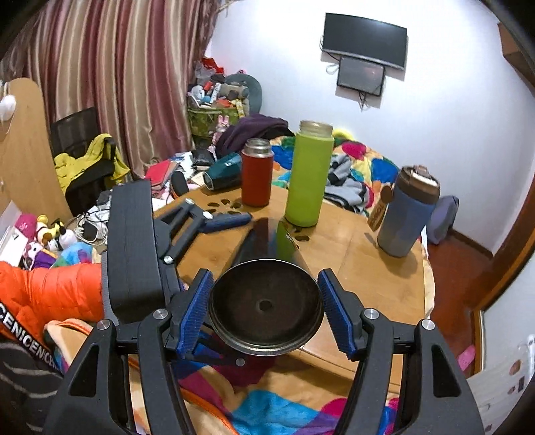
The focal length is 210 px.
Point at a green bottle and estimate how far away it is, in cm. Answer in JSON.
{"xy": [314, 141], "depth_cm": 28.2}
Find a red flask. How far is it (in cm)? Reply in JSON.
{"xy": [257, 154], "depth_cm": 35.5}
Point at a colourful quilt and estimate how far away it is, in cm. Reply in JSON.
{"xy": [281, 395], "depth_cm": 17.8}
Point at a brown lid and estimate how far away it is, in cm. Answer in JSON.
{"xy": [415, 180], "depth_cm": 23.8}
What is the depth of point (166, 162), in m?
1.025
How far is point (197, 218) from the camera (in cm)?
20.1
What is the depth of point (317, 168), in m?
0.308
